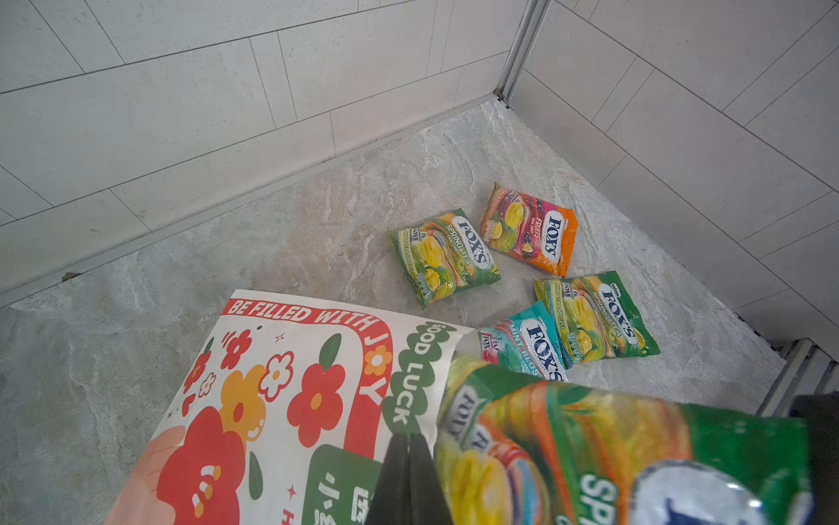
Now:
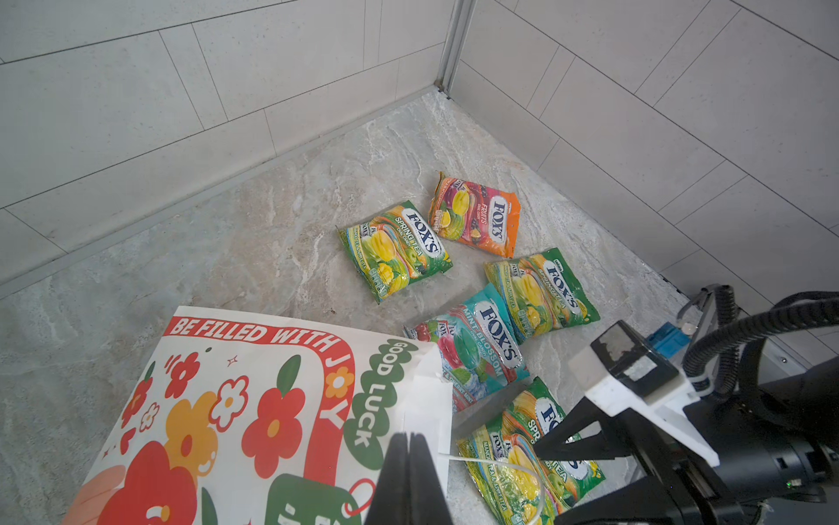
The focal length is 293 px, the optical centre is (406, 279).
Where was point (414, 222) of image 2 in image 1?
[465, 231]
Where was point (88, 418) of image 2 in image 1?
[157, 381]
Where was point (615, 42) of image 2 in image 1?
[704, 54]
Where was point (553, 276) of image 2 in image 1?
[609, 301]
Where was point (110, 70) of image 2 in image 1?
[206, 72]
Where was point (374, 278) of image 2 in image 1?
[421, 283]
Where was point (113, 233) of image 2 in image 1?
[190, 217]
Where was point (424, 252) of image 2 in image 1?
[472, 262]
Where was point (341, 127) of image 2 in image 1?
[399, 131]
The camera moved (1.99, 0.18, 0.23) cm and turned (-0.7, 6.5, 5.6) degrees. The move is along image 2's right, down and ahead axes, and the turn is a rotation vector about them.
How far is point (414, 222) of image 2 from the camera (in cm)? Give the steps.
Same point in image 1: (465, 231)
Lens distortion: small
Corrected for the turn = (465, 231) rotated by (0.7, -6.5, -5.6) degrees = (426, 224)
Parallax in x = 426 - 414 = 12 px
Pixels from centre = 426 - 406 = 20 px
Depth = (focal length * move right - pixels from centre * move ahead) / parallax = (293 * 1.99 - 20 * 0.23) / 12 = (583.07 - 4.6) / 12 = 578.47 / 12 = 48.2 cm
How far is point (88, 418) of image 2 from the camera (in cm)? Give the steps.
Same point in image 1: (157, 381)
Lens distortion: small, but non-square pixels can throw off triangulation
Estimated depth ~ 32.5 cm
